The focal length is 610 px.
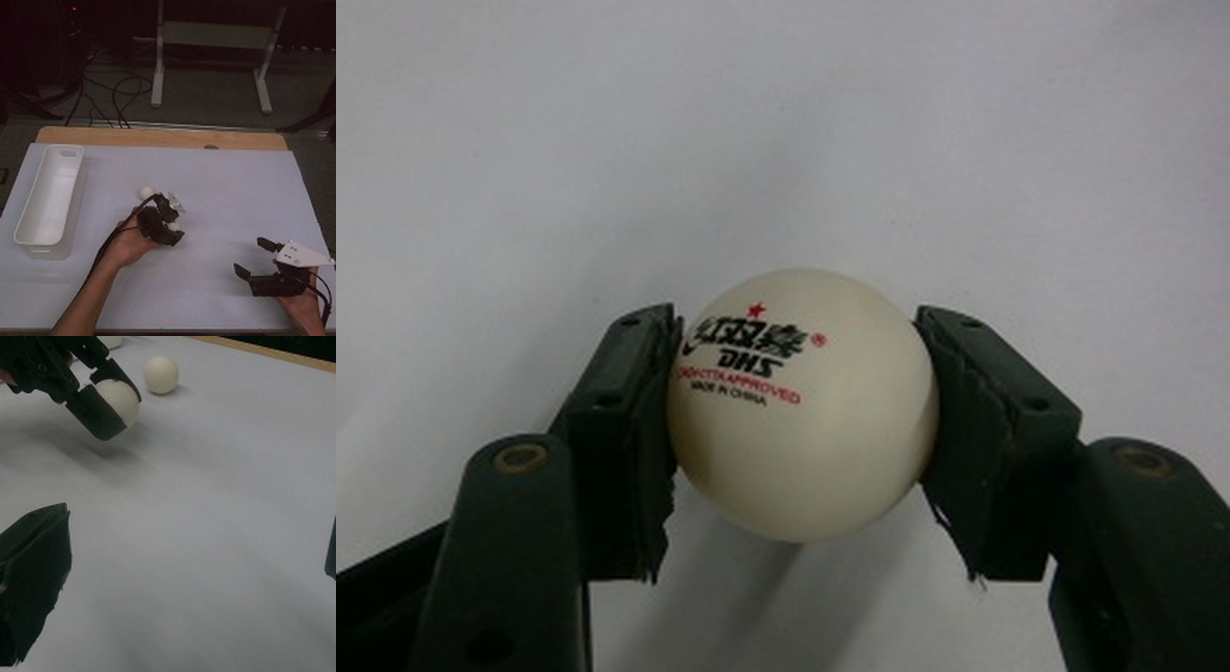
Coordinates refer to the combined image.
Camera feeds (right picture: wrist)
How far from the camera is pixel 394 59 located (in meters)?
0.158

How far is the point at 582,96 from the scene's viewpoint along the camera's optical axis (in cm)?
15.8

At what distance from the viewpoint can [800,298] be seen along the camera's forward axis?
2.93 inches

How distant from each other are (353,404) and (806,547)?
0.353ft

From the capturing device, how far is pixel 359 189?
0.483 ft

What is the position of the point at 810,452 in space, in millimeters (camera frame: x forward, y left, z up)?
(67, -3, -13)

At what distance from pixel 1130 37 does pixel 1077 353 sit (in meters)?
0.093

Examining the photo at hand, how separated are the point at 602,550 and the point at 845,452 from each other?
3.1 centimetres

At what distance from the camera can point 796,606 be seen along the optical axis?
0.126 m

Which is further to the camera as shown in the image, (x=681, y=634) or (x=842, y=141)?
(x=842, y=141)

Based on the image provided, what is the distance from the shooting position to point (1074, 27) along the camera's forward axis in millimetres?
171

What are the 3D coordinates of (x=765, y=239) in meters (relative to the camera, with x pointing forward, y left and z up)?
(0.149, 0.005, 0.024)

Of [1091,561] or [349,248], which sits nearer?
[1091,561]

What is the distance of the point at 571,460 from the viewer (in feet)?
0.213

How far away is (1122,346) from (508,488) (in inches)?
5.42

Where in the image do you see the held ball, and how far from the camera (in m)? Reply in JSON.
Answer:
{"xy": [803, 404], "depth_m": 0.068}

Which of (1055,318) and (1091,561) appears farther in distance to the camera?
(1055,318)

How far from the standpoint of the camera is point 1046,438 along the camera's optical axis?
0.065 m
